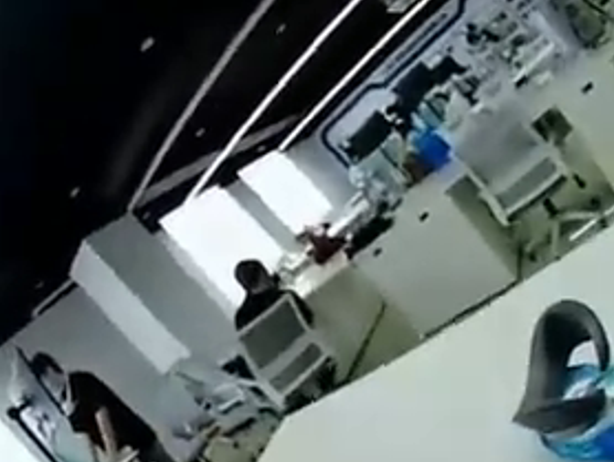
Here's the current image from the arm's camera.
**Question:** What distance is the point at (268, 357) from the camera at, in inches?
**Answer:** Approximately 103.6 in.

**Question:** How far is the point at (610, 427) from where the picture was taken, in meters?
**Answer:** Approximately 0.379 m.

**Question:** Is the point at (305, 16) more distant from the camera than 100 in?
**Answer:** Yes.

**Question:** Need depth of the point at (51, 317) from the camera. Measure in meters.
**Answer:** Approximately 4.468 m.

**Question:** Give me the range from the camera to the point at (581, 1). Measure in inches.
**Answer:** Approximately 98.3 in.

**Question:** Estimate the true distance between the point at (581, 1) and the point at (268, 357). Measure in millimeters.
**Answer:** Approximately 3130 mm.

